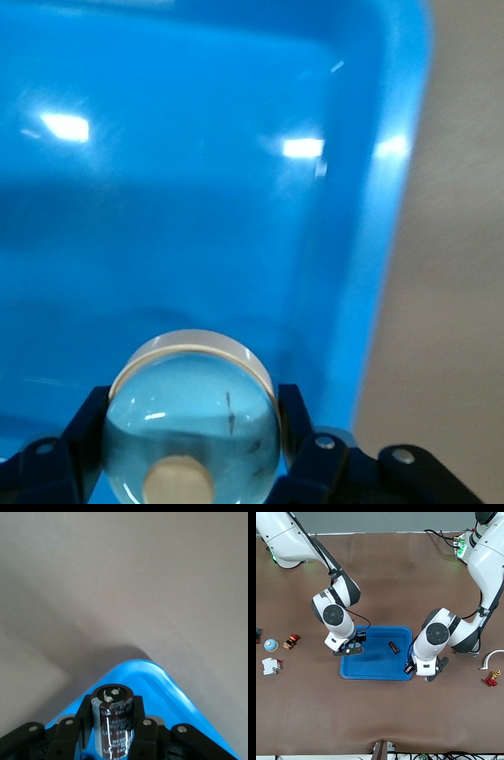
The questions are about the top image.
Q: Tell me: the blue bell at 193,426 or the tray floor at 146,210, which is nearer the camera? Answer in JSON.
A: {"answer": "blue bell"}
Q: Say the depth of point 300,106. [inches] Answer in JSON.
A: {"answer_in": 6.7}
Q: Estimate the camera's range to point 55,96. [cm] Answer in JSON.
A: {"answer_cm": 16.9}
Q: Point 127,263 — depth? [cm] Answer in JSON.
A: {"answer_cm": 18.1}
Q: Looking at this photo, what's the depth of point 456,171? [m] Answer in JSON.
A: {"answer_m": 0.179}
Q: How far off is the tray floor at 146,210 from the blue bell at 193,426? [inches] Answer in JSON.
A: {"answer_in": 3.8}
